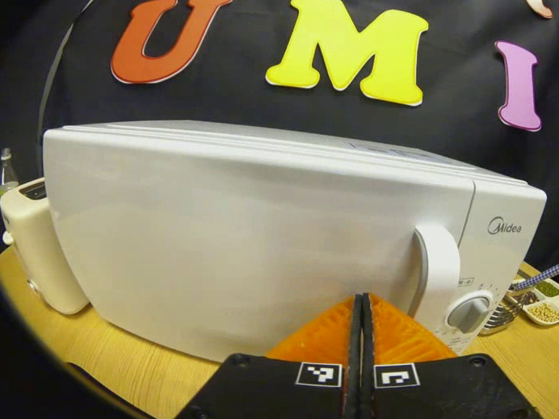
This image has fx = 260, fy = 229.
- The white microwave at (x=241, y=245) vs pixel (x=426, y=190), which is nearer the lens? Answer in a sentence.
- Measured from the camera, the closer of the white microwave at (x=241, y=245) and pixel (x=426, y=190) is pixel (x=426, y=190).
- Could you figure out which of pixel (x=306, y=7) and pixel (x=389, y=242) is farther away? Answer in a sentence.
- Of pixel (x=306, y=7) and pixel (x=389, y=242), the one with the larger depth is pixel (x=306, y=7).
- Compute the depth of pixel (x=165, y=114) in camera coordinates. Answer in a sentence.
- The camera is separated from pixel (x=165, y=114) by 492 millimetres.
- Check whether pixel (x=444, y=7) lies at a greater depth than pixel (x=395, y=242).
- Yes
